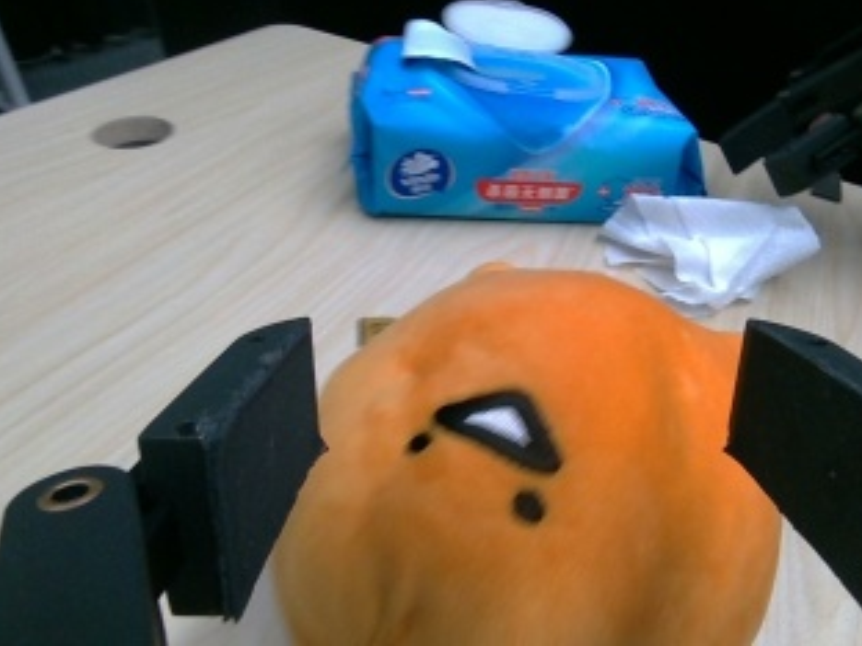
Question: I'm curious how long the wet-wipe pack is. Answer in cm.
Answer: 18.7 centimeters

Question: What does the wet-wipe pack measure across? Answer in cm.
Answer: 10.2 centimeters

Question: In terms of distance to the camera, which is greater: the white tissue or the orange plush toy?
Answer: the white tissue

